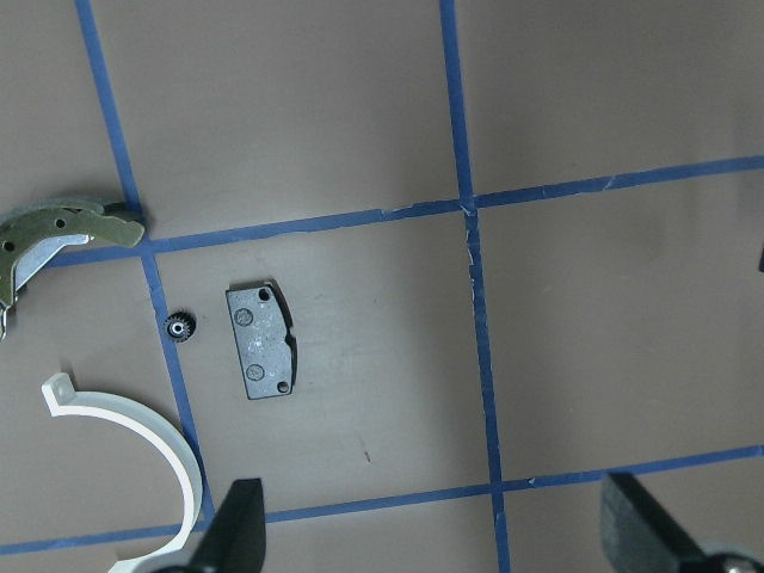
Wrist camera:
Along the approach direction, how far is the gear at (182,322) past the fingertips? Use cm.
25.2 cm
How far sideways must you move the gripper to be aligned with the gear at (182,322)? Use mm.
left by 165 mm
